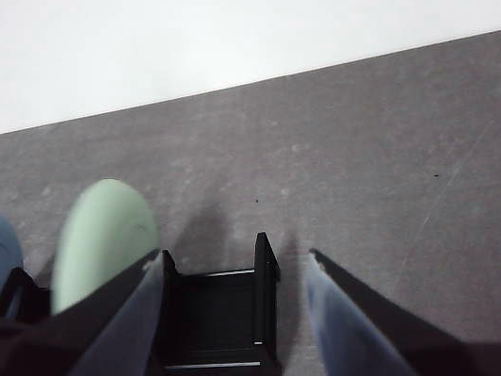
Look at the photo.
* **side offset from the gripper to the green plate @ [109, 231] (millimeters):** 104 to the left
* **the green plate @ [109, 231] approach-axis distance ahead of gripper (millimeters):** 199
